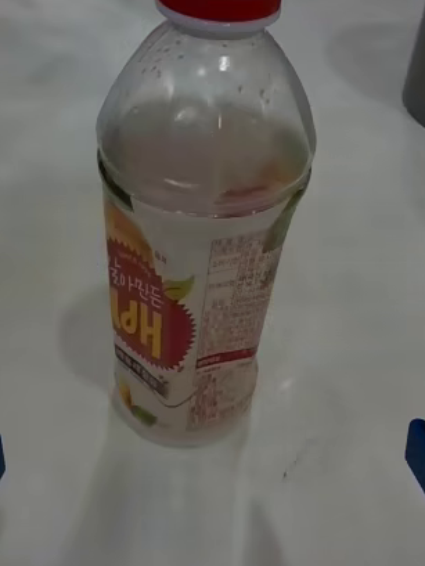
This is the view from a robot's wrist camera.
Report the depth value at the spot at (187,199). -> Maybe 14.9 centimeters.
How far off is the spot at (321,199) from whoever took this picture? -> Roughly 39.6 centimeters from the viewpoint.
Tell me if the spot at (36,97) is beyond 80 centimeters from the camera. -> No
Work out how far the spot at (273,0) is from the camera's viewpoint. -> It's about 13.5 centimeters away.
